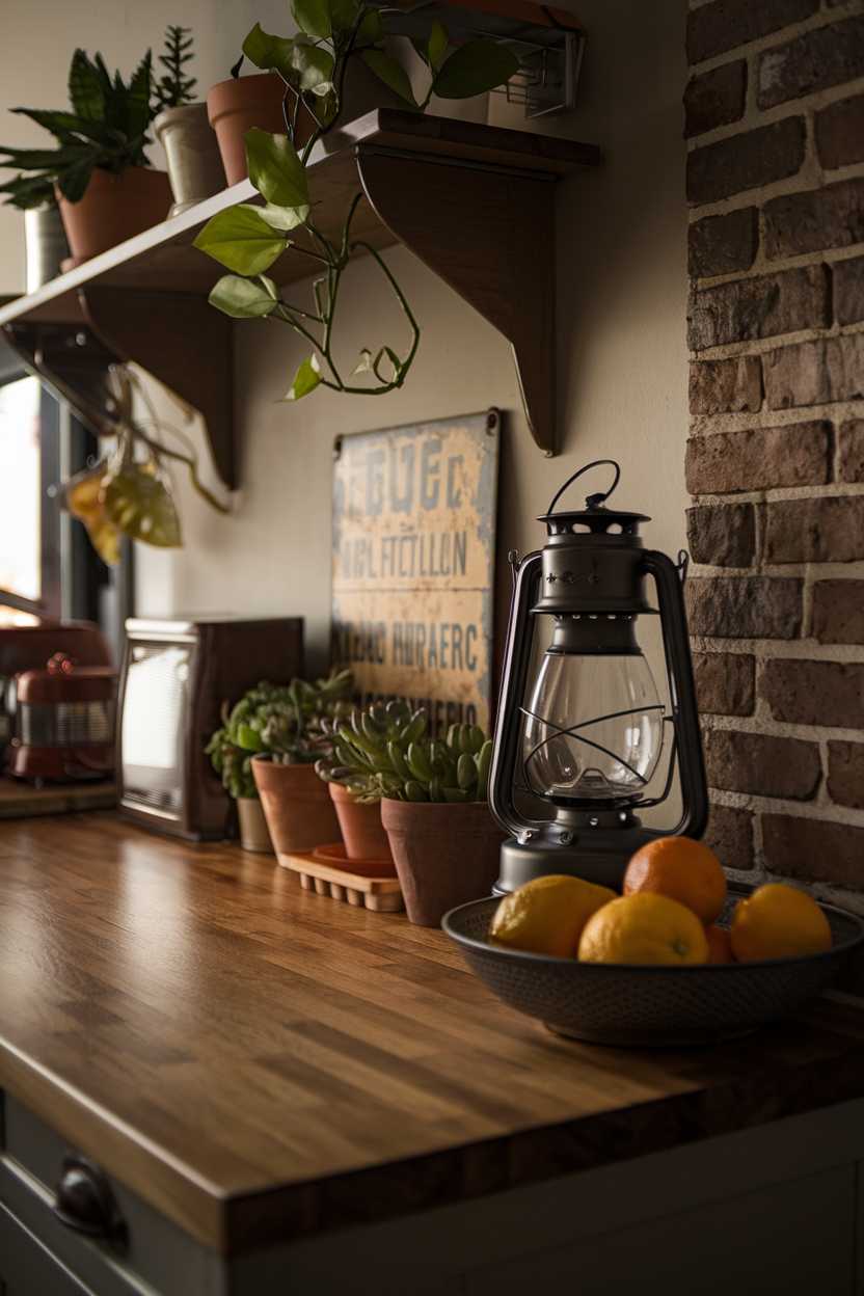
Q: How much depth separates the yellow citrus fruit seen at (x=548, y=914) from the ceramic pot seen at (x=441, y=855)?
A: 0.27 meters
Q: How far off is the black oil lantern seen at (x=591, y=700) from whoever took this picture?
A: 1.50 meters
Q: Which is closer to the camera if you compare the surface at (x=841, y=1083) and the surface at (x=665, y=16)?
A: The surface at (x=841, y=1083)
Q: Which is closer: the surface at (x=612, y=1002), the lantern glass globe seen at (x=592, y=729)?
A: The surface at (x=612, y=1002)
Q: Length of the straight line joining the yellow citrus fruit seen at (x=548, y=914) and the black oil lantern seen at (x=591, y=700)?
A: 0.21 meters
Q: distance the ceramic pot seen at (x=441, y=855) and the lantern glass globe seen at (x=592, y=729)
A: 0.18 meters
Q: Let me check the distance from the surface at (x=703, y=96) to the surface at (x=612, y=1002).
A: 0.63 meters
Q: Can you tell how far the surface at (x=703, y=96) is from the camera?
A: 1.50 meters
